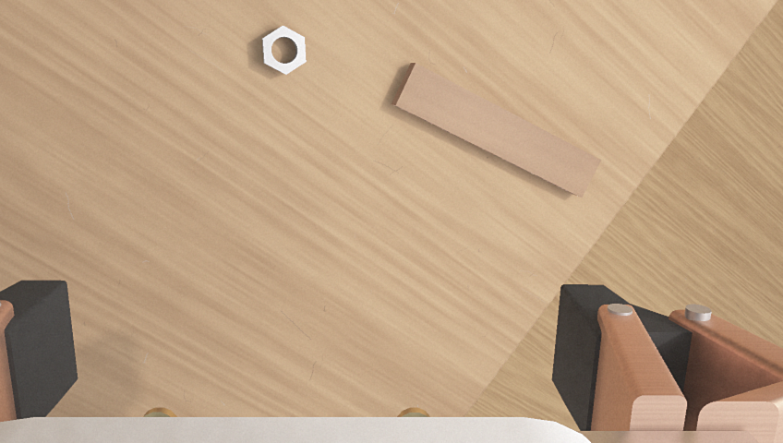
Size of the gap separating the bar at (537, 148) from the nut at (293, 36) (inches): 1.6
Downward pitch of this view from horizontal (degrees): 71
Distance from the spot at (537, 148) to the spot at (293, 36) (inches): 4.5
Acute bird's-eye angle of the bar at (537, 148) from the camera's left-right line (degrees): 26
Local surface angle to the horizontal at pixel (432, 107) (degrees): 0
